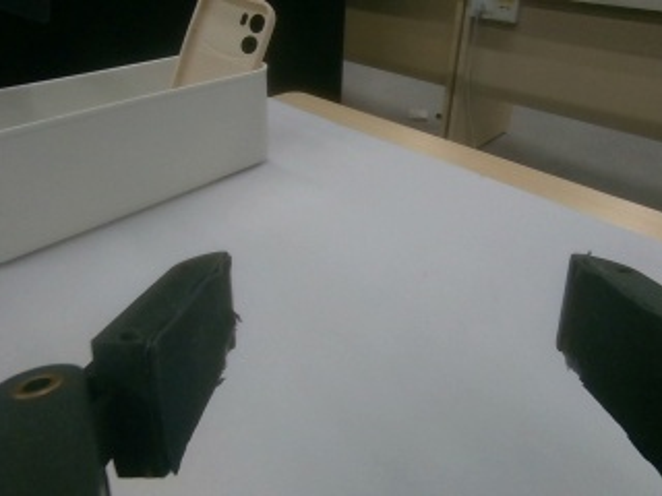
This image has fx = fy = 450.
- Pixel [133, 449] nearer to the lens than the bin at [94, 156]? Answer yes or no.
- Yes
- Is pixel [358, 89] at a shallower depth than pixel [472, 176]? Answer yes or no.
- No
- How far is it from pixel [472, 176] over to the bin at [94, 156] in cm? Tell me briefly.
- It comes to 33.1cm.
